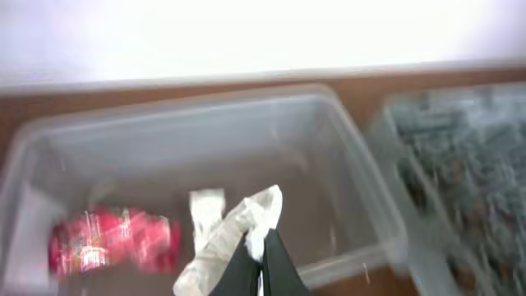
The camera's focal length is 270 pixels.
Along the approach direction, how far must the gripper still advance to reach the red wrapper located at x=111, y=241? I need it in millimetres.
Approximately 120 mm.
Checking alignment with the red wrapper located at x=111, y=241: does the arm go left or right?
Left.
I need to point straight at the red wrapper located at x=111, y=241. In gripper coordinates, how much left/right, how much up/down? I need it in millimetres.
Left by 147 mm, down by 121 mm.
